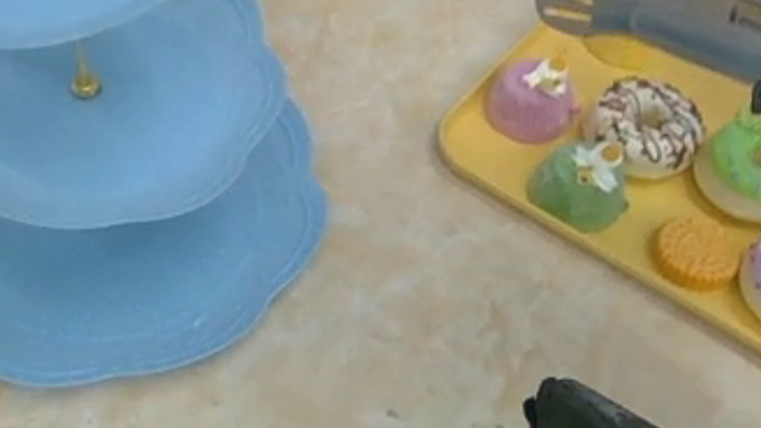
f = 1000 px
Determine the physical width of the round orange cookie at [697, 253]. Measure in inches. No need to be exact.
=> Around 2 in.
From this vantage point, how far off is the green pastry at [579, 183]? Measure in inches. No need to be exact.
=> Around 23 in.
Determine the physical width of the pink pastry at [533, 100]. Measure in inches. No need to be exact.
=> Around 2 in.
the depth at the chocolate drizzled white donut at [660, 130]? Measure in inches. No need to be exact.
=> Around 24 in.
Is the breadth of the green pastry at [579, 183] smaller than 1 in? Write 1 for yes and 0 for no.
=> 0
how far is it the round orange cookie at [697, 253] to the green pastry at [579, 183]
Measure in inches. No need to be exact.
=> Around 3 in.
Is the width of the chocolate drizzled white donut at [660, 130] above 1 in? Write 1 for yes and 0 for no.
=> 1
